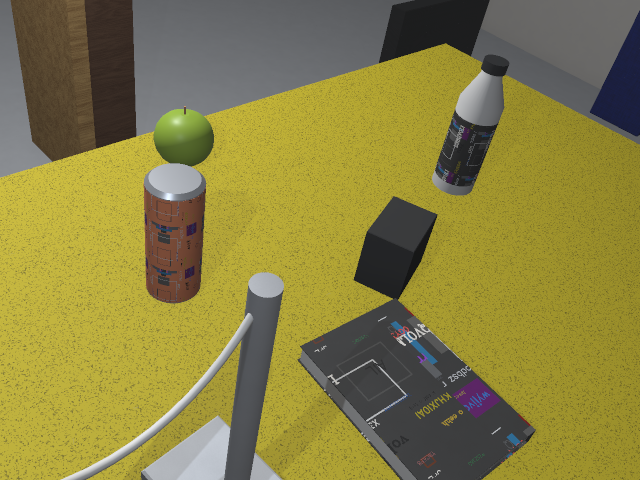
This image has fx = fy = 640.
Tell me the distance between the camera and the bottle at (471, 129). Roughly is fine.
779 millimetres

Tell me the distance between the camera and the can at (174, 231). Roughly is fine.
556 millimetres

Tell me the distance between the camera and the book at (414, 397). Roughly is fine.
556 millimetres

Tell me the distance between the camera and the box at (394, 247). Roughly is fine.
635 millimetres

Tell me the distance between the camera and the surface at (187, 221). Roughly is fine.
554 millimetres

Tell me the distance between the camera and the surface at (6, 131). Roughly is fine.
2380 millimetres

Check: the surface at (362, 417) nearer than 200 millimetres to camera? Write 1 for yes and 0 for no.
0

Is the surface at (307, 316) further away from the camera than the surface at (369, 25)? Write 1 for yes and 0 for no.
0

